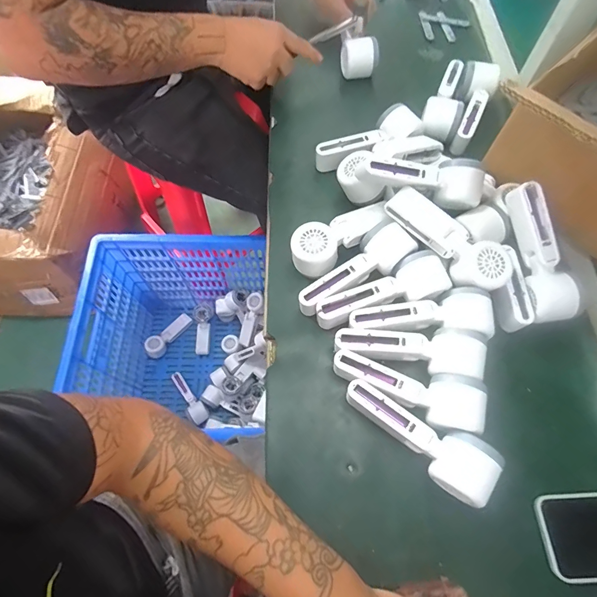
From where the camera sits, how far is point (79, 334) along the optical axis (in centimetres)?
81.7

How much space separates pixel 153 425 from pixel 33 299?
1.00m

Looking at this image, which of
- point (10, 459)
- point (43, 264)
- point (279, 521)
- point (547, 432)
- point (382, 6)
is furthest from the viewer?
point (43, 264)

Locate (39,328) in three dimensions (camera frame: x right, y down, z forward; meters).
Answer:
(-0.920, 0.105, 1.326)

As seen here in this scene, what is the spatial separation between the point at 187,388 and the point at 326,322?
2.653ft

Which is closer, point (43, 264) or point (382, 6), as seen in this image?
point (382, 6)

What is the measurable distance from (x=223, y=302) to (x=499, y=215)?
851 millimetres

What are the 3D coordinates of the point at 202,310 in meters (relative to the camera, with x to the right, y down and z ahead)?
(-0.312, 0.038, 1.210)

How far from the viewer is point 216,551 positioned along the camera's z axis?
308mm

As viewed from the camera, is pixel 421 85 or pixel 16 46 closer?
pixel 16 46

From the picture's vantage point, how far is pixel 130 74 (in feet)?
1.67

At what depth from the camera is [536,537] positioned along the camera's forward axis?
381mm

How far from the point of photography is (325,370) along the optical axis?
45.4cm

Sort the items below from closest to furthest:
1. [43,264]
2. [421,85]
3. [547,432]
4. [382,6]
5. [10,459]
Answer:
1. [10,459]
2. [547,432]
3. [421,85]
4. [382,6]
5. [43,264]

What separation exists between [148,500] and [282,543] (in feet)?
0.39

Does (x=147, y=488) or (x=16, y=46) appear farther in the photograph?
(x=16, y=46)

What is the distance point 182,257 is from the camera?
1001mm

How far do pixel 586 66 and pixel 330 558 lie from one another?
2.690 feet

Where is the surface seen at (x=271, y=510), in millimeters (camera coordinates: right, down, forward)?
(-23, 182, 321)

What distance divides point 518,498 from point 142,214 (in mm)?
1203

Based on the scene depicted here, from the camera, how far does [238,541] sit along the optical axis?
0.30m

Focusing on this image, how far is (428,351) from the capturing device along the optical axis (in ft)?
1.41

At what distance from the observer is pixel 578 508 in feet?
1.26
